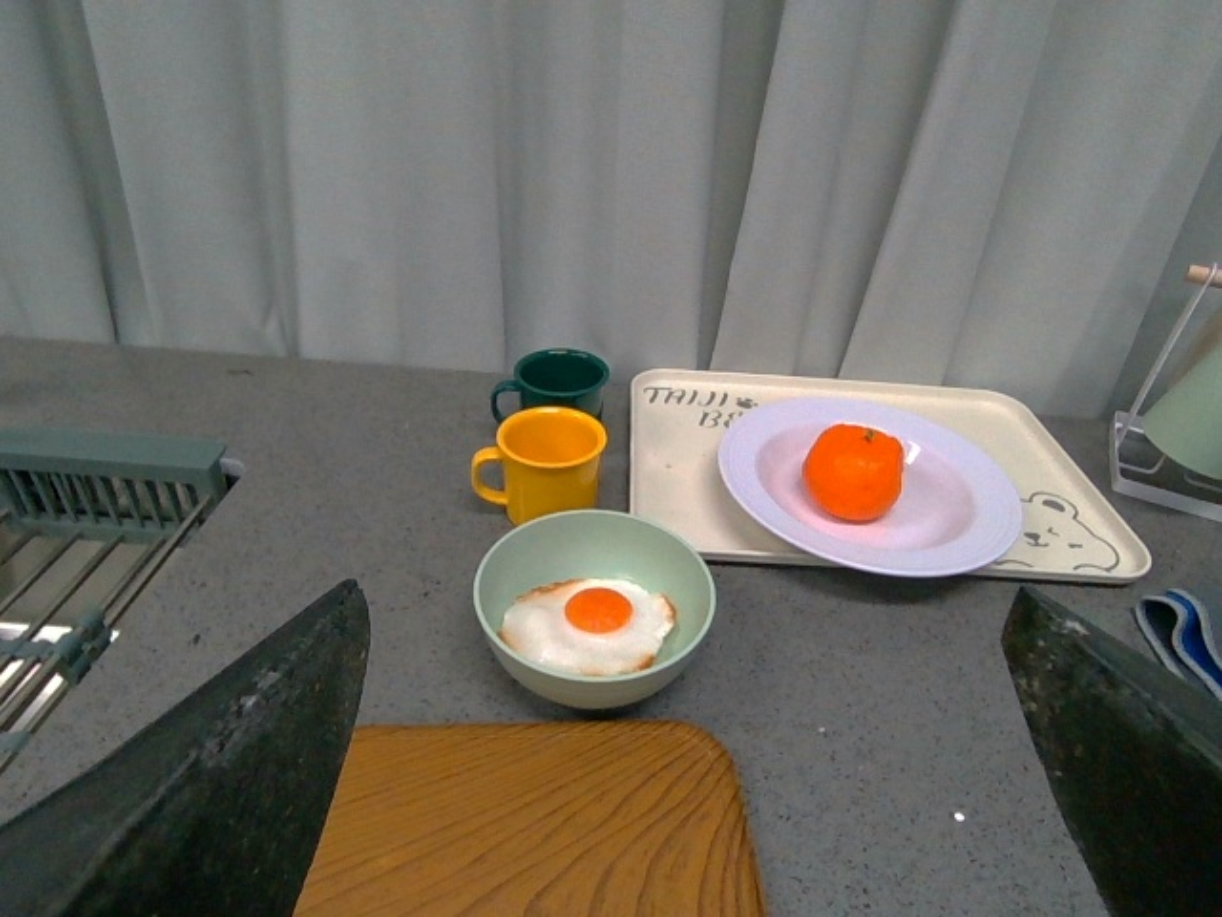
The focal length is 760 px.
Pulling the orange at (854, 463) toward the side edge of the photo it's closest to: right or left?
right

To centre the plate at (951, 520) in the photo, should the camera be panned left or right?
right

